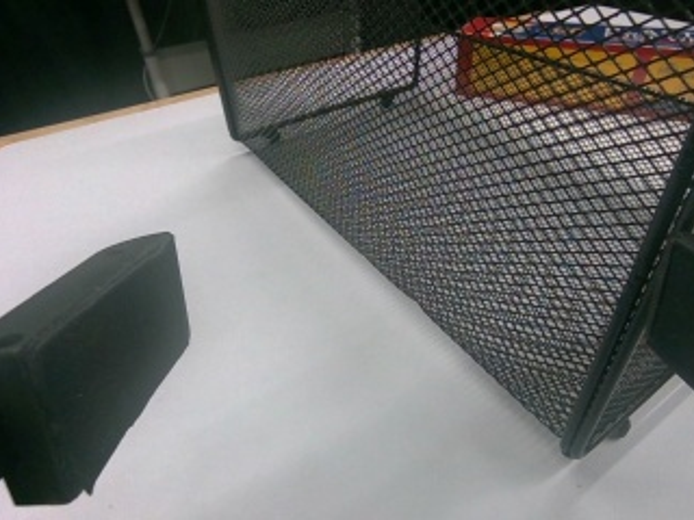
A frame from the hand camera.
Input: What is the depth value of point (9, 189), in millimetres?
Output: Roughly 346 millimetres
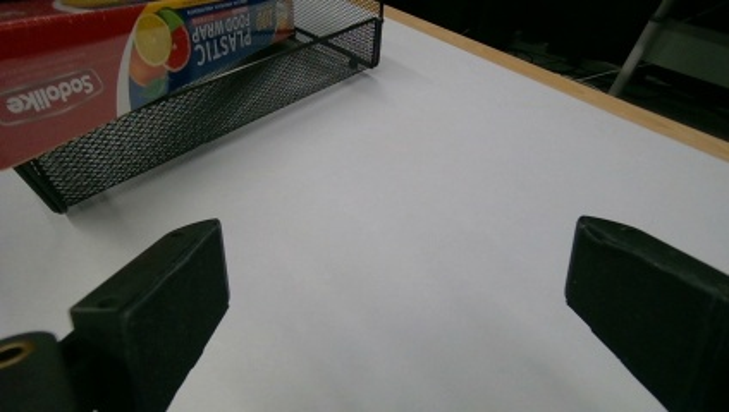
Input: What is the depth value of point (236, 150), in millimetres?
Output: Roughly 303 millimetres
